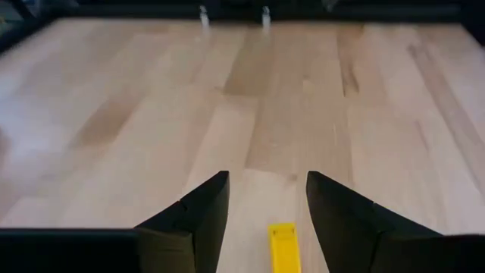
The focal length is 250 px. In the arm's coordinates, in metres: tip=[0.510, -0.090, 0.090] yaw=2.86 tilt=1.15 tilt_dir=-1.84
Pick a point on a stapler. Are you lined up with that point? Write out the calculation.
Stapler: at (283, 246)
Spot straight below the gripper: (263, 255)
Error right in the image ≈ 0.012 m
Error up in the image ≈ -0.002 m
Image right, in the arm's axes = (cos(yaw), sin(yaw)) = (cos(2.86), sin(2.86)) = (-0.961, 0.278)
Image up, in the arm's axes = (-sin(yaw), cos(yaw)) = (-0.278, -0.961)
Move = error right × image right + error up × image up = 0.012 × (-0.961, 0.278) + (-0.002) × (-0.278, -0.961) = (-0.011, 0.005) m
Target = tip + move = (0.510, -0.090) + (-0.011, 0.005) = (0.499, -0.085) m
Distance to move = √((-0.011)² + 0.005²) = 0.012 m
Lined up (within 0.02 m)? 0.012 < 0.02, so yes
